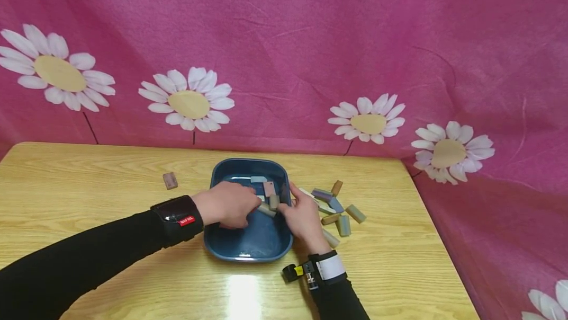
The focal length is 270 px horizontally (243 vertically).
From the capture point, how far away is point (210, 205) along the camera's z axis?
382 mm

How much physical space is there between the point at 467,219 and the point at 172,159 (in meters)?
0.672

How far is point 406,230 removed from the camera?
62.7 cm

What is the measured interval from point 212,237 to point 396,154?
52.8cm

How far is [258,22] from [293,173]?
1.275 feet

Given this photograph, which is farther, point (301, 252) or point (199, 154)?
point (199, 154)

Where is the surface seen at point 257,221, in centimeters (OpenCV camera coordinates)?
(-5.7, 14.6, 56.7)

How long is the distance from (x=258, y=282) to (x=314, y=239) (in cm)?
14.1

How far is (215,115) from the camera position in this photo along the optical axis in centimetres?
55.4

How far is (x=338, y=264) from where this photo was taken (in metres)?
0.461

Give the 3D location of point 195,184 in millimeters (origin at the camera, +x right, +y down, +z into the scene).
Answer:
(-205, 63, 600)

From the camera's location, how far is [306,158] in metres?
0.721

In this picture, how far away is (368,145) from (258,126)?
0.986 ft

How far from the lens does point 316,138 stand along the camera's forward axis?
26.97 inches

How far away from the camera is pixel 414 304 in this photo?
52.2 centimetres

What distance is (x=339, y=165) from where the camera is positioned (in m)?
0.730

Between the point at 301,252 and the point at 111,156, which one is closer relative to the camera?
the point at 301,252

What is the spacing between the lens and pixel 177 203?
0.357m

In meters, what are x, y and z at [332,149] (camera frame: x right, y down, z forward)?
(0.131, -0.030, 0.733)

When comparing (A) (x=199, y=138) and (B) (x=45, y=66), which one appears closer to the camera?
(B) (x=45, y=66)

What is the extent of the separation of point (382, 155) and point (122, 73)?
0.646 m
